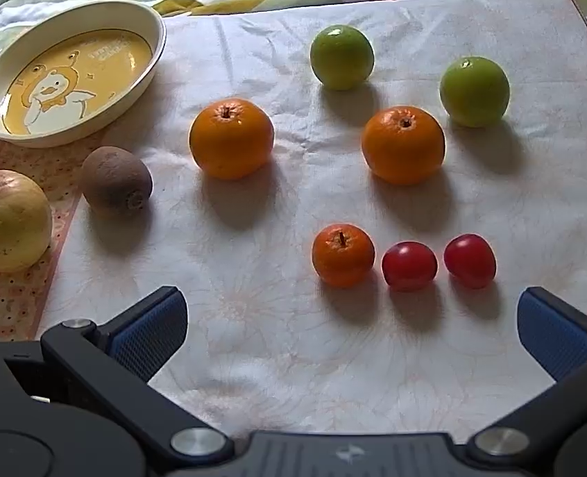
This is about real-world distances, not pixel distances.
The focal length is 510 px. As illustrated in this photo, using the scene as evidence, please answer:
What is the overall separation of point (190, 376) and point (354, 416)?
0.098 meters

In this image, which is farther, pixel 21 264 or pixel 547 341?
pixel 21 264

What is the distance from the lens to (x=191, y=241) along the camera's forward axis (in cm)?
35.6

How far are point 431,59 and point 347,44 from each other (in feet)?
0.304

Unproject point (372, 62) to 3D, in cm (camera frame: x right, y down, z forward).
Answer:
(6.3, -14.2, 39.9)

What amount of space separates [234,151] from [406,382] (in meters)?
0.188

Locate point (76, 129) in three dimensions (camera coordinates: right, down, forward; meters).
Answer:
(-0.178, -0.083, 0.388)

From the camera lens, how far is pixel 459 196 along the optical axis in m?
0.353

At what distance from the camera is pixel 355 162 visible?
1.238 feet

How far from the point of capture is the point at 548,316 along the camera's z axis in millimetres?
112

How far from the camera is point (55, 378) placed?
0.284ft

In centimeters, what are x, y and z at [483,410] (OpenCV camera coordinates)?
(10.5, 10.1, 27.0)

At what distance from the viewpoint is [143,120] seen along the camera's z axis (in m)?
0.423

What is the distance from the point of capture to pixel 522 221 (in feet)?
1.099

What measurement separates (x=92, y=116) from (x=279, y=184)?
160 mm

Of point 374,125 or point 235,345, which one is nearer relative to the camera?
point 235,345

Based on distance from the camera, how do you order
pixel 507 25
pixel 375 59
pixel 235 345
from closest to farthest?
1. pixel 235 345
2. pixel 375 59
3. pixel 507 25

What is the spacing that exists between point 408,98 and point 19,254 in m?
0.324

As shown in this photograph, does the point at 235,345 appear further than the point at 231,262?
No

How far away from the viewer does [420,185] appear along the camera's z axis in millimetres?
361

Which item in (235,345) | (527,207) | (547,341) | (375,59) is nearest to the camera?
(547,341)

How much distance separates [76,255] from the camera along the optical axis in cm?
35.7

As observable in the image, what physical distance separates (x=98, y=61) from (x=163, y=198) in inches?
7.83
